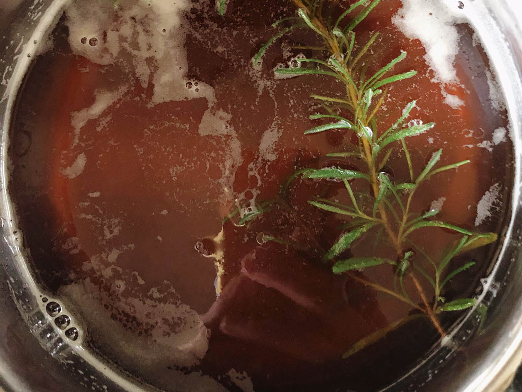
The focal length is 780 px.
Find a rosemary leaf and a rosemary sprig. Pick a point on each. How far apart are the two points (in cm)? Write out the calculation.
Rosemary leaf: pixel (379, 334), depth ≈ 28.0 cm
Rosemary sprig: pixel (363, 123), depth ≈ 26.6 cm
Difference across the image ≈ 7.5 cm
Depth difference = 28.0 − 26.6 = 1.4 cm
Total distance = √(difference across the image² + depth difference²) = √(7.5² + 1.4²) = 7.6 cm
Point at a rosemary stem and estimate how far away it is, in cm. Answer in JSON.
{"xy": [364, 139], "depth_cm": 26.9}
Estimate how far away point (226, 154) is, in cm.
27.8
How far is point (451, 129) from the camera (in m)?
0.282
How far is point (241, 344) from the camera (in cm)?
28.0
